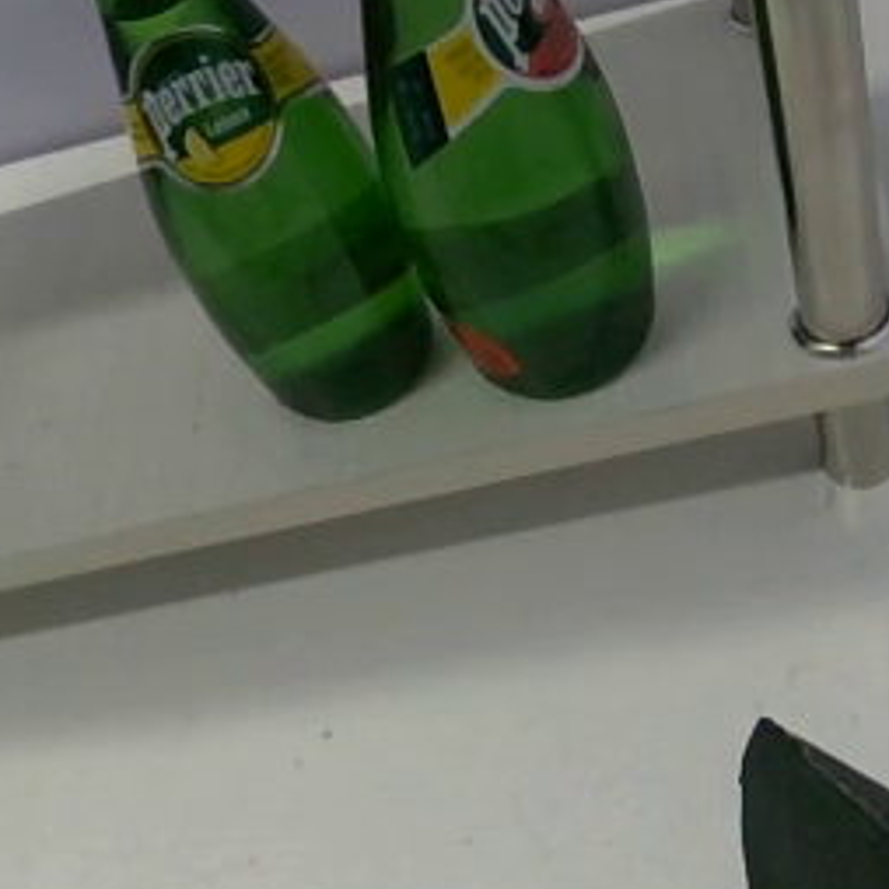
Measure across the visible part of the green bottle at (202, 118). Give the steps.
Physical size ≈ 5.2 cm
Opposite edges: (137, 146), (314, 71)
Apparent size = √((314 - 137)² + (146 - 71)²) = 192 px
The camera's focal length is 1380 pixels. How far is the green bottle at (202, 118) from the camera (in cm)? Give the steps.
Distance from the camera = focal length · physical size / apparent size = 1380 · 5.2 / 192 = 37.4 cm
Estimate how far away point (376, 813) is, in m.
0.441
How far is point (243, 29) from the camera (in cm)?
35.7
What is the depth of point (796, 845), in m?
0.128
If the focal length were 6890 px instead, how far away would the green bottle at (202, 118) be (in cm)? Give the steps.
Distance from the camera = focal length · physical size / apparent size = 6890 · 5.2 / 192 = 186.6 cm
